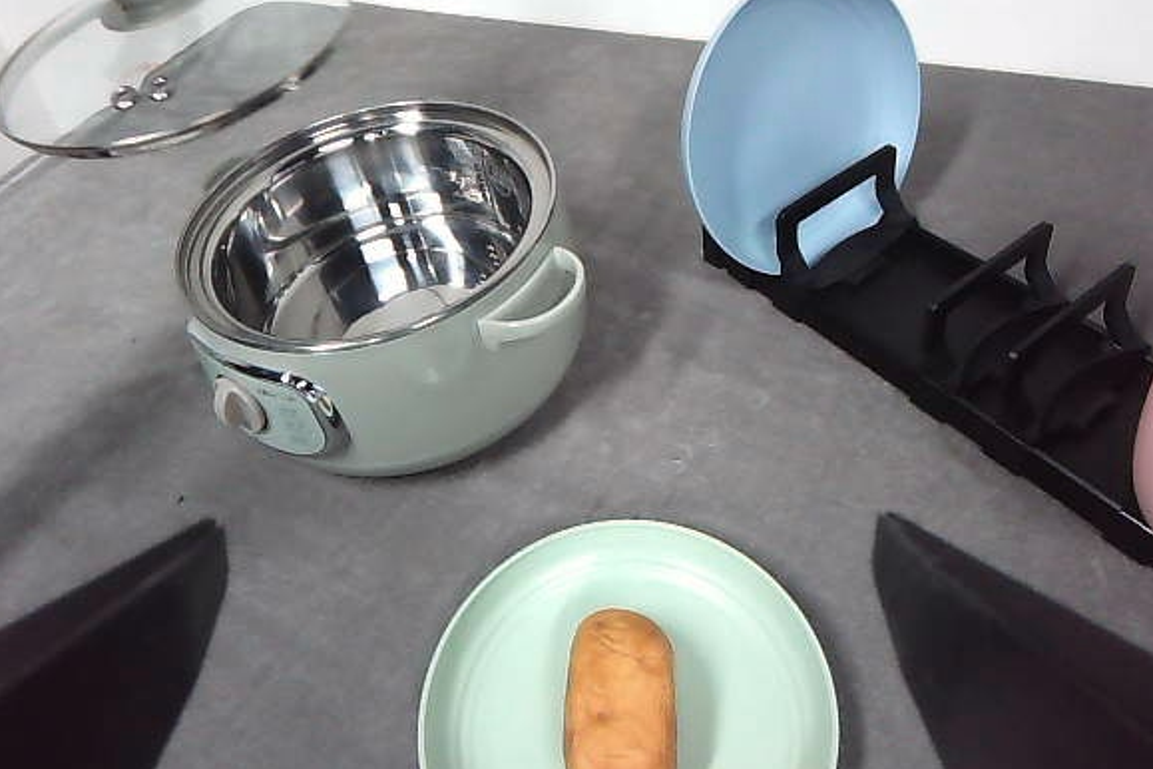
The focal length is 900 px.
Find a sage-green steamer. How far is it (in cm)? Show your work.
Position in the image: (437, 375)
Opposite edges: (197, 350), (560, 238)
Span in pixels = √((560 - 197)² + (350 - 238)²) = 380 px
True span ≈ 22.1 cm
Distance = focal length × true span / span in pixels = 900 × 22.1 / 380 = 52.3 cm
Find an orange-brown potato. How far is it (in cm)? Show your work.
Position in the image: (618, 704)
Opposite edges: (566, 709), (676, 709)
Span in pixels = 676 - 566 = 110 px
True span ≈ 4.9 cm
Distance = focal length × true span / span in pixels = 900 × 4.9 / 110 = 40.1 cm
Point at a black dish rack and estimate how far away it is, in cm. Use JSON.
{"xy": [974, 335], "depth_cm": 56.3}
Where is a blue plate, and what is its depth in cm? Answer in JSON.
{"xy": [805, 104], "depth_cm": 62.0}
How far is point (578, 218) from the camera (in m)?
0.736
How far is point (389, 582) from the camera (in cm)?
52.9
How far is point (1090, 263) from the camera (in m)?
0.614
